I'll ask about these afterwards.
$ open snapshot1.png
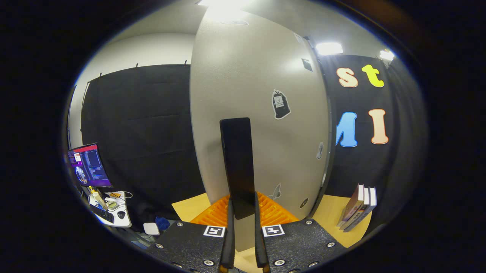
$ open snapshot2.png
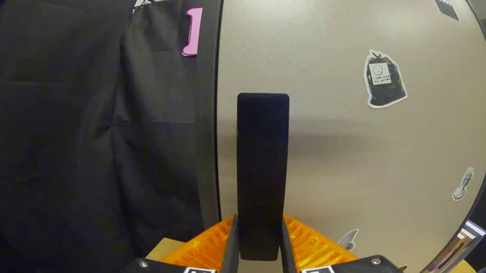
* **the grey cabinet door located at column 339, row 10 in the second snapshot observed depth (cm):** 12.5
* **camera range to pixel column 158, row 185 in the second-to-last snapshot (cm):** 89.7
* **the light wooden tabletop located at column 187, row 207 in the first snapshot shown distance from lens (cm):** 65.1
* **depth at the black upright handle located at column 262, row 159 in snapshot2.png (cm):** 11.4
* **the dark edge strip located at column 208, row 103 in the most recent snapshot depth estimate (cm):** 14.6
